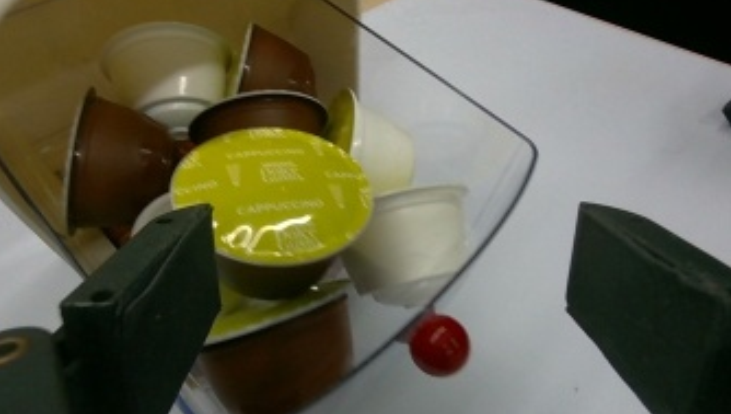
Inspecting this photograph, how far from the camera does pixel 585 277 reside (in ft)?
0.304

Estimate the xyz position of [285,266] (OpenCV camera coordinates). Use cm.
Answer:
(-2.1, 1.5, 12.3)

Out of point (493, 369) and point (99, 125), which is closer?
point (99, 125)

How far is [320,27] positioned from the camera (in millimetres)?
195

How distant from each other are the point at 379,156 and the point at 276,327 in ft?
0.233

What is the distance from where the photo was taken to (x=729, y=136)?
0.384m

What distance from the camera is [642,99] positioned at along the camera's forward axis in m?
0.416

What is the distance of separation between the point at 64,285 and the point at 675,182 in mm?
422

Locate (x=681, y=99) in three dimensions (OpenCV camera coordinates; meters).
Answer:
(0.278, -0.094, 0.417)

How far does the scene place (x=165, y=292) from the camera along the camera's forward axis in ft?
0.242

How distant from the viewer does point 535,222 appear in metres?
0.323

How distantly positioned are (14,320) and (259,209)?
235 mm

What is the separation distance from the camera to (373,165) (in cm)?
16.6

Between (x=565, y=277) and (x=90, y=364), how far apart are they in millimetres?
281

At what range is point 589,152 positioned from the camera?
37.1 centimetres

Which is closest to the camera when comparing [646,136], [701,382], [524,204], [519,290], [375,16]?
[701,382]

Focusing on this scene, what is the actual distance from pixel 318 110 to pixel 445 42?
34.2cm

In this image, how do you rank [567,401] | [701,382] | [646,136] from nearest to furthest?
[701,382] → [567,401] → [646,136]

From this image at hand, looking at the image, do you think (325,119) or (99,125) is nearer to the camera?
(99,125)

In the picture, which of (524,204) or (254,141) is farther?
(524,204)

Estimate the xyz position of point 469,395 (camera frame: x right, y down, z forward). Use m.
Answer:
(0.053, 0.097, 0.247)

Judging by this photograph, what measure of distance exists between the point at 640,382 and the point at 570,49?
18.22 inches

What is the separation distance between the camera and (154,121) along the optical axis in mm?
176
